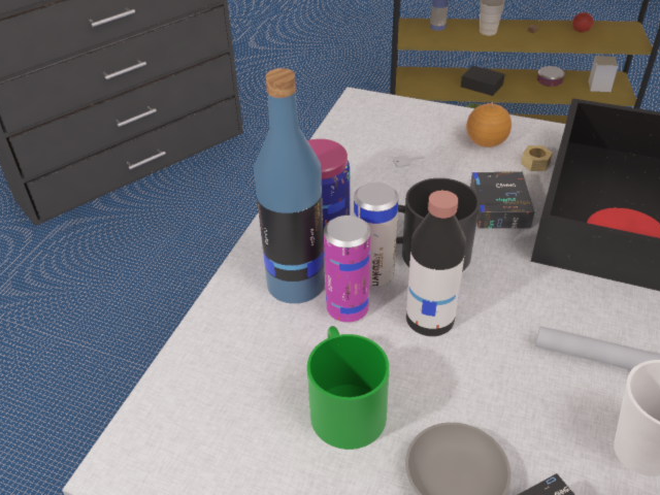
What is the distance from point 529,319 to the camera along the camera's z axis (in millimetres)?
874

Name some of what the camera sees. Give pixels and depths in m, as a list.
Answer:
- mug (348,376): 0.792 m
- can (347,268): 0.806 m
- bowl (457,462): 0.729 m
- box (502,200): 0.994 m

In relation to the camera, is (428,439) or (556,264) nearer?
(428,439)

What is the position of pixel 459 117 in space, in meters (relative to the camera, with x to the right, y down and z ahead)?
(0.218, -0.220, 1.207)

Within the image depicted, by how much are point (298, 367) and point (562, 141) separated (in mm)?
503

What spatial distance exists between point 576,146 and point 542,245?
0.928 ft

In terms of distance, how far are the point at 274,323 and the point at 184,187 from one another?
62.08 inches

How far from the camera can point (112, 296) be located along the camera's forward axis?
2.000 meters

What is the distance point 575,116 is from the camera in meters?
1.107

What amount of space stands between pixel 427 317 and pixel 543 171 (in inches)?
15.16

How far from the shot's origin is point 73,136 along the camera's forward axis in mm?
2143

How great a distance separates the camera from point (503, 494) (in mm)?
685

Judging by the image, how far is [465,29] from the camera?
2344 millimetres

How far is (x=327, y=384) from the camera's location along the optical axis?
0.789 m

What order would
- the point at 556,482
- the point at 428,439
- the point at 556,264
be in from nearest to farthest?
1. the point at 556,482
2. the point at 428,439
3. the point at 556,264

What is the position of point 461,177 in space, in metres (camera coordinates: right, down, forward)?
(0.199, -0.105, 1.084)

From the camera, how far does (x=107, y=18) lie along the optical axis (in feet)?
6.508
